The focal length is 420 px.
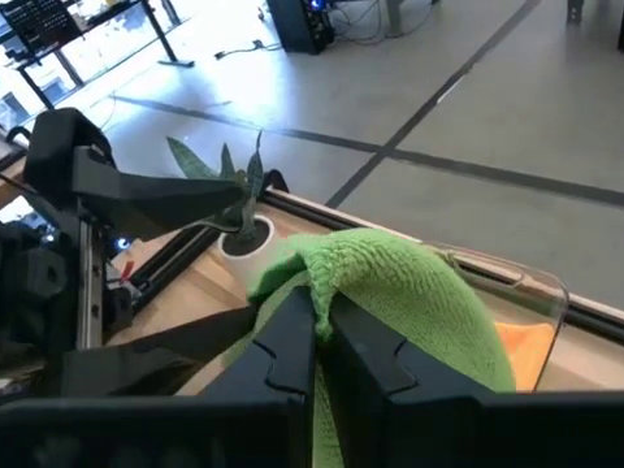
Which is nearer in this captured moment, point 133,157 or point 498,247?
point 498,247

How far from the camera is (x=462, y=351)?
12.2 cm

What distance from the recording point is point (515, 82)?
245.8 cm

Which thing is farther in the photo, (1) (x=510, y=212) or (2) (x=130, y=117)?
(2) (x=130, y=117)

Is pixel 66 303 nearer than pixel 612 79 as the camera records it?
Yes

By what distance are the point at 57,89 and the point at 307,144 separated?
2.887 meters

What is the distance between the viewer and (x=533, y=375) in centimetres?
40.8

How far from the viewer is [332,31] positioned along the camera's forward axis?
3647mm

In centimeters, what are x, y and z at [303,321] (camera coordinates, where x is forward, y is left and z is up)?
(8.2, 0.2, -1.7)

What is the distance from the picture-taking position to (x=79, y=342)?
0.175 meters

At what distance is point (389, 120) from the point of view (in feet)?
8.458

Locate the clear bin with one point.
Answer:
(534, 293)

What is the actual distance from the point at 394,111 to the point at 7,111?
3.424 meters

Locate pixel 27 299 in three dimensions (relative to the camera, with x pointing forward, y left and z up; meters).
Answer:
(0.169, 0.120, -0.028)

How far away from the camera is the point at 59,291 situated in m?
0.179

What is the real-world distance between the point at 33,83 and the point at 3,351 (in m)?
4.540

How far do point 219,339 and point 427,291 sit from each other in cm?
9.3

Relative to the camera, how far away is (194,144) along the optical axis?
124.48 inches
